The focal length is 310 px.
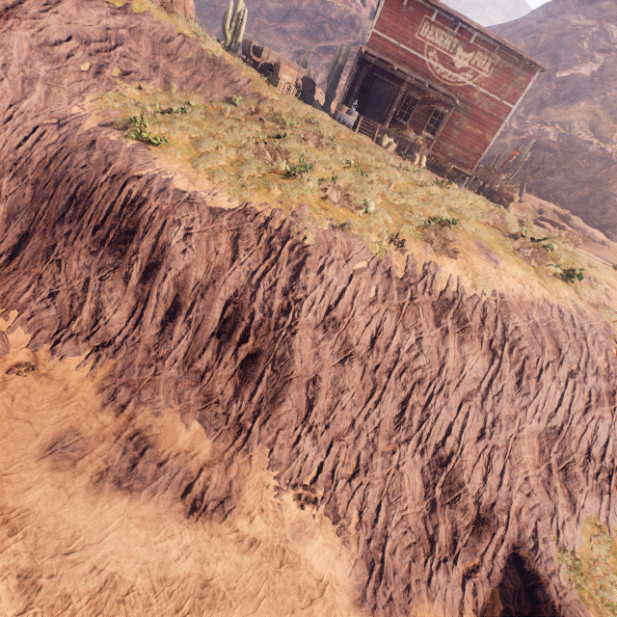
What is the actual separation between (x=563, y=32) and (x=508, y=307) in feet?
190

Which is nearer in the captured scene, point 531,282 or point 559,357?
point 559,357

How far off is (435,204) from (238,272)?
8.79 m

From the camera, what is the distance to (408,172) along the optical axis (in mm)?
13891

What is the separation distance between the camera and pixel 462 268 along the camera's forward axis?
9609 millimetres

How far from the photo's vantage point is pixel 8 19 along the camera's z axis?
9.82m

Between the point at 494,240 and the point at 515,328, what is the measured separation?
4254mm

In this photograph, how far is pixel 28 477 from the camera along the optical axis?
5.96 metres

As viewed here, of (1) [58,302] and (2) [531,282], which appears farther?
(2) [531,282]

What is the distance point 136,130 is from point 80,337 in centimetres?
662

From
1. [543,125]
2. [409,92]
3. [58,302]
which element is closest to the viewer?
[58,302]

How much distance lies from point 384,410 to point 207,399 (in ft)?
15.3

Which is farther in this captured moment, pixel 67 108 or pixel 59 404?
pixel 67 108

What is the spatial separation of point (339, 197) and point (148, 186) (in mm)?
5433

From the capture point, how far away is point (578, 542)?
759 centimetres

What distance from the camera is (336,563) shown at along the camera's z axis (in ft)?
22.4

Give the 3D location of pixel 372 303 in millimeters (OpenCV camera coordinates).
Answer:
(1734, -143, 8344)

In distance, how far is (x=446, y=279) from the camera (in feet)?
29.8

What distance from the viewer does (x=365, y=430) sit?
8016mm

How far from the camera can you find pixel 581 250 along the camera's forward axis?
54.5 ft

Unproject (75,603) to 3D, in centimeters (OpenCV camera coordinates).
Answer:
(-374, 474, 496)

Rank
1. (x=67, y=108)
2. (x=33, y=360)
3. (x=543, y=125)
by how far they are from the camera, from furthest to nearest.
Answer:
(x=543, y=125) > (x=67, y=108) > (x=33, y=360)

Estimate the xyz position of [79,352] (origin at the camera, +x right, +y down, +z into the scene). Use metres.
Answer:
(-5.98, 1.15, 8.06)
